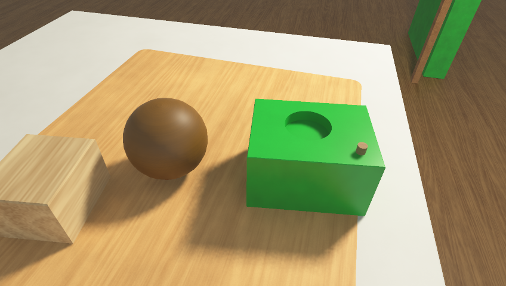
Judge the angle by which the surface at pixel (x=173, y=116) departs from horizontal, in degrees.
24°
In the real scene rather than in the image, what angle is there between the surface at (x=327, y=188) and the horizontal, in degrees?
90°
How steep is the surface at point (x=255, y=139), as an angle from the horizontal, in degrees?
0°
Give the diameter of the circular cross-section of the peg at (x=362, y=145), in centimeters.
0.7 cm
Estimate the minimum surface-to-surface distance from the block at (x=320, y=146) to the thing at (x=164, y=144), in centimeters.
3.6 cm
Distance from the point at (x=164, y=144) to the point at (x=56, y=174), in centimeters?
7.3 cm
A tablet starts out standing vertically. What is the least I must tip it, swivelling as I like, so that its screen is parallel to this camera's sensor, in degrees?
42°
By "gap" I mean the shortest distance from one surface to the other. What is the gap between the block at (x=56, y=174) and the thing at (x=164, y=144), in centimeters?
1.9 cm
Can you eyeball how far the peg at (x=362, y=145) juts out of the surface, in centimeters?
0.6 cm
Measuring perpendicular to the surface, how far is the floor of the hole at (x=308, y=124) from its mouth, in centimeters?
0.9 cm
